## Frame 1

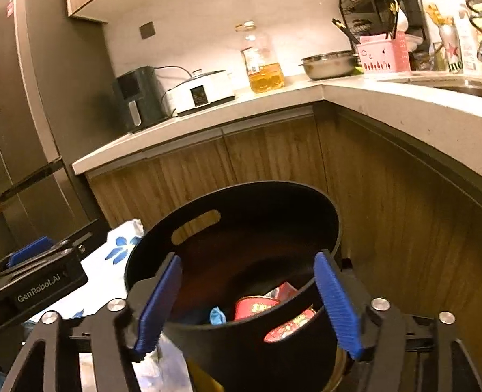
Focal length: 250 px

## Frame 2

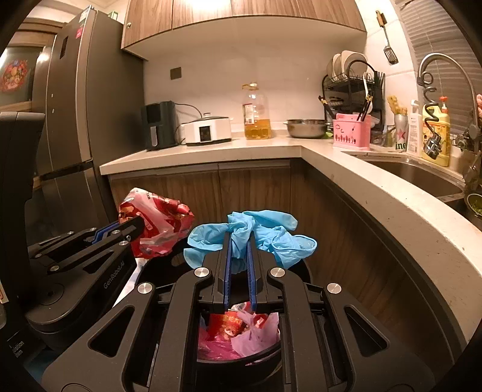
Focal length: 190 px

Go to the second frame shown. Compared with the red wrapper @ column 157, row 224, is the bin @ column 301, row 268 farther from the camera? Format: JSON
{"answer": true}
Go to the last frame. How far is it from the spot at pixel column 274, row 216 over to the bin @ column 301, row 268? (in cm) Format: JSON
{"answer_cm": 12.0}
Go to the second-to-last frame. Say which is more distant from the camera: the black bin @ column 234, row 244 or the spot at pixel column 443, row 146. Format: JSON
{"answer": "black bin @ column 234, row 244"}
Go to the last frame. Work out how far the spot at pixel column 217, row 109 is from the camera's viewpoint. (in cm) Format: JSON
{"answer_cm": 114.5}
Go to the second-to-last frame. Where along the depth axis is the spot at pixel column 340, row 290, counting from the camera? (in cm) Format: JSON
{"answer_cm": 8.4}
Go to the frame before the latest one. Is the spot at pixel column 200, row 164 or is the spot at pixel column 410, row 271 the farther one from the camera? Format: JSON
{"answer": "spot at pixel column 200, row 164"}
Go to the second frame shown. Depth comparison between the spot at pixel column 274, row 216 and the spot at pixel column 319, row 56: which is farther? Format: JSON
{"answer": "spot at pixel column 319, row 56"}
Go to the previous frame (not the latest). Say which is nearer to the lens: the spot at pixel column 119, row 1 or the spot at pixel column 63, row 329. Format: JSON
{"answer": "spot at pixel column 63, row 329"}
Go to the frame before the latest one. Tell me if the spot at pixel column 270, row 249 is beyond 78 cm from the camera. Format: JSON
{"answer": false}
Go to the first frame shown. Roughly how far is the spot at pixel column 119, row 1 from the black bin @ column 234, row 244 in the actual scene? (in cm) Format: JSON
{"answer_cm": 131.8}
